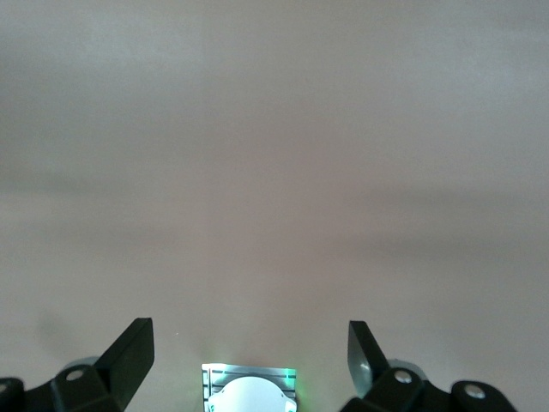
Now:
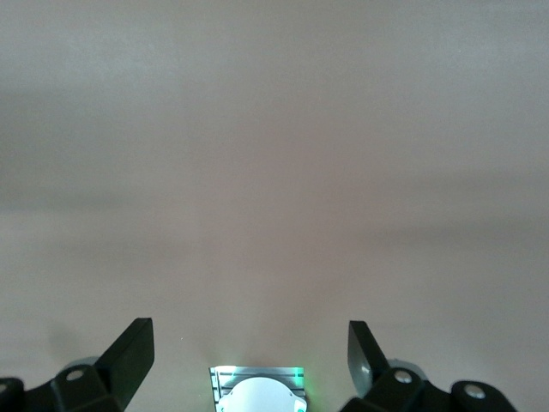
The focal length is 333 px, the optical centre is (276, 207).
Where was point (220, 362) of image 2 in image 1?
[213, 359]
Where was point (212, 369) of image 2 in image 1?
[204, 366]
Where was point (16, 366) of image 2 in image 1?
[2, 353]
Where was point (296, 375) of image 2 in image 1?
[287, 376]
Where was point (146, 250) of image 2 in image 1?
[149, 241]
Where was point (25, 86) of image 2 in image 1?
[40, 63]
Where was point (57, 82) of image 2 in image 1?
[75, 63]
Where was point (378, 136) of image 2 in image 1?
[393, 148]
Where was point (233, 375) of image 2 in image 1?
[224, 373]
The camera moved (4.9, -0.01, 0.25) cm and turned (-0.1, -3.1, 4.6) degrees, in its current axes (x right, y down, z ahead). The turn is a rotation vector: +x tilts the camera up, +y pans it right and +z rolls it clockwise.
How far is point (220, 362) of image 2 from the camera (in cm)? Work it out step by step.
Same point in image 1: (213, 359)
Lens distortion: small
With the camera's turn undone = (213, 359) rotated by (0.1, 3.1, -4.6) degrees = (244, 361)
Disparity in x = 244 - 220 = 24 px
Pixels from centre = 244 - 276 = -32 px
Depth = (focal length * move right - pixels from centre * move ahead) / disparity = (333 * 4.9 - (-32) * 0.25) / 24 = (1631.7 - (-8)) / 24 = 1639.7 / 24 = 68.3 cm
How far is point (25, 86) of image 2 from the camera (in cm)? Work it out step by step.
Same point in image 1: (40, 63)
Lens distortion: small
With the camera's turn undone = (40, 63) rotated by (0.1, 3.1, -4.6) degrees = (56, 86)
Disparity in x = 56 - 25 = 31 px
Pixels from centre = 56 - 276 = -220 px
Depth = (focal length * move right - pixels from centre * move ahead) / disparity = (333 * 4.9 - (-220) * 0.25) / 31 = (1631.7 - (-55)) / 31 = 1686.7 / 31 = 54.4 cm
